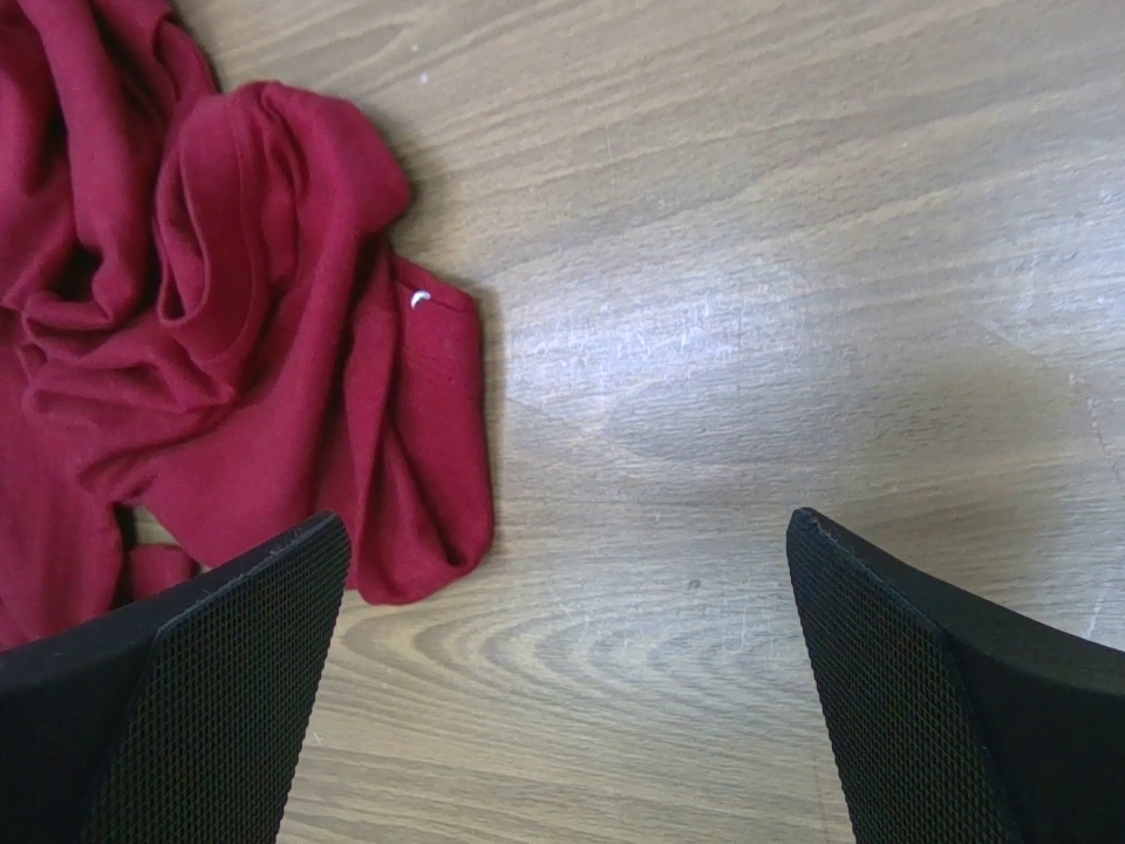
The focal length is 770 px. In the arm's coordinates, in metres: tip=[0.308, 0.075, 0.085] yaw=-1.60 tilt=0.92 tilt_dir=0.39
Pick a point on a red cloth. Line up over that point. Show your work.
Red cloth: at (185, 361)
Going straight down, the gripper lands at: (701, 486)
Offset right in the image ≈ -0.184 m
Offset up in the image ≈ 0.041 m
Image right, in the arm's axes = (cos(yaw), sin(yaw)) = (cos(-1.60), sin(-1.60)) = (-0.029, -1.000)
Image up, in the arm's axes = (-sin(yaw), cos(yaw)) = (1.000, -0.029)
Move = offset right * image right + offset up * image up = -0.184 * (-0.029, -1.000) + 0.041 * (1.000, -0.029) = (0.046, 0.183) m
New position = tip + move = (0.308, 0.075) + (0.046, 0.183) = (0.354, 0.258) m
Length of the move = sqrt(0.046^2 + 0.183^2) = 0.189 m
Lined up to begin with (within 0.02 m)? 0.189 >= 0.02, so no
